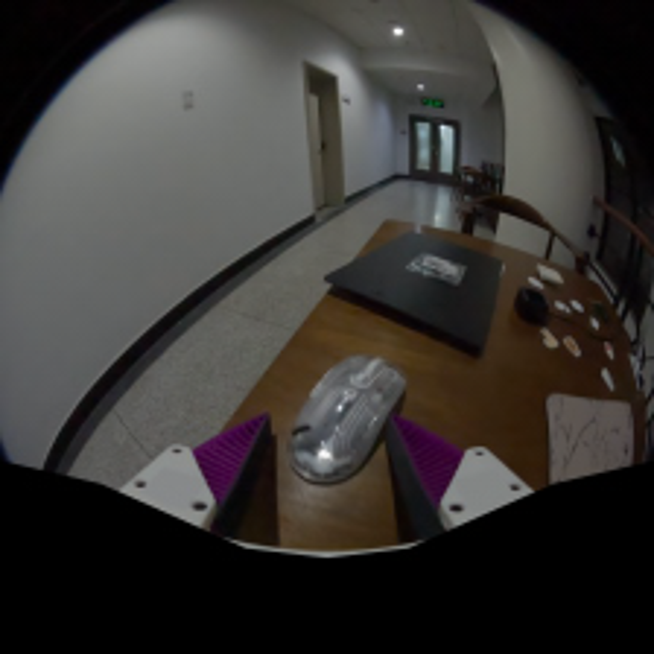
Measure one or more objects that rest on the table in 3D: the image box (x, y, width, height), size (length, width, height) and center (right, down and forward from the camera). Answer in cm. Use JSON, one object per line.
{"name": "transparent computer mouse", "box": [289, 356, 117, 129], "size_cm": [11.6, 6.5, 2.8], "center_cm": [1.4, 7.2, 19.5]}

